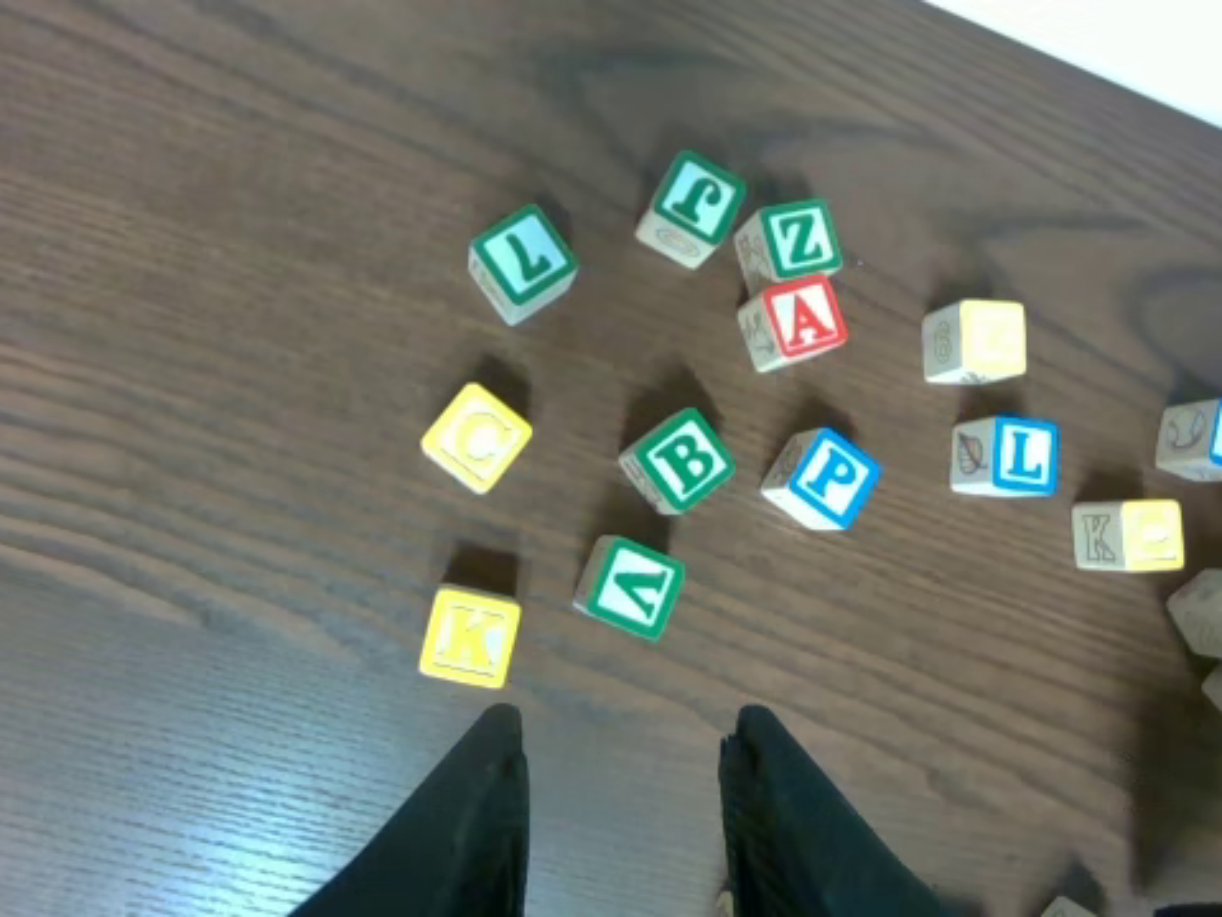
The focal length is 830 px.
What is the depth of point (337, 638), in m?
0.309
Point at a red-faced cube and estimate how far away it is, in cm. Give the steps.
Location: (793, 322)
Edge pixels: (744, 337), (838, 306)
Size in the image = √((838 - 744)² + (337 - 306)²) = 99 px
Actual size ≈ 3.9 cm
Distance = focal length · actual size / size in the image = 830 · 3.9 / 99 = 32.7 cm
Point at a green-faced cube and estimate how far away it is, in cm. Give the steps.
Location: (520, 258)
Edge pixels: (495, 227), (548, 302)
Size in the image = √((548 - 495)² + (302 - 227)²) = 92 px
Actual size ≈ 3.3 cm
Distance = focal length · actual size / size in the image = 830 · 3.3 / 92 = 29.8 cm
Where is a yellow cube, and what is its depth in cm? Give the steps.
Location: (474, 441)
Edge pixels: (451, 471), (503, 402)
Size in the image = √((503 - 451)² + (471 - 402)²) = 86 px
Actual size ≈ 3.1 cm
Distance = focal length · actual size / size in the image = 830 · 3.1 / 86 = 29.9 cm
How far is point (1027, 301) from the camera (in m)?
0.383
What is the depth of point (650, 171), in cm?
35.0
